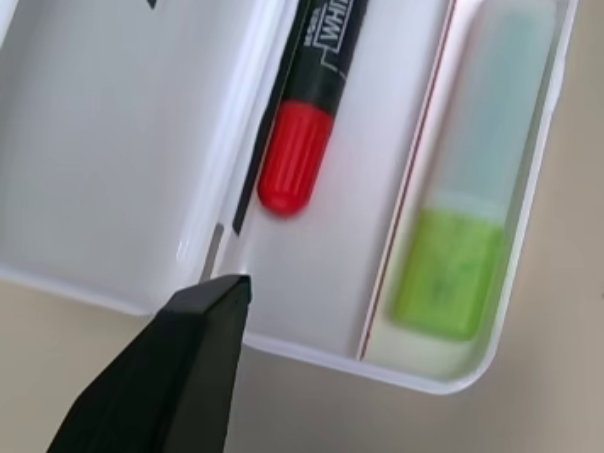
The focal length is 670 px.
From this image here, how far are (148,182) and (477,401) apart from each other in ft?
0.358

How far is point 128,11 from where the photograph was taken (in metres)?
0.167

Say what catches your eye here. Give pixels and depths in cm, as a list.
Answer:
- pale green highlighter (479, 167): 20.2 cm

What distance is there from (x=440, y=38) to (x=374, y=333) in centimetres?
9.8

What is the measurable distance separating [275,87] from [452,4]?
0.064 m

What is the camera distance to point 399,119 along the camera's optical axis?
0.703 feet

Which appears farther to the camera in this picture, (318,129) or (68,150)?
(318,129)

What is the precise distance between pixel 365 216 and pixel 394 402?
0.188 feet

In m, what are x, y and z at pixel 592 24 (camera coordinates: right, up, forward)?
(0.095, 0.066, 0.216)

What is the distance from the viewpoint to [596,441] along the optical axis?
181 mm

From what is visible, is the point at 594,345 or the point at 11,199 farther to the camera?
the point at 594,345

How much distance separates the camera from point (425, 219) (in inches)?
7.70

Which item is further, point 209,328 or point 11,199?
point 11,199

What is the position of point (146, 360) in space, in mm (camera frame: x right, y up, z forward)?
(-20, -18, 91)

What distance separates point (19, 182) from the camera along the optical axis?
0.141 meters

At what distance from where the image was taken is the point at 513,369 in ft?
0.625

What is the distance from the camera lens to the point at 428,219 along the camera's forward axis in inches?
7.66

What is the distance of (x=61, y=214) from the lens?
0.152m
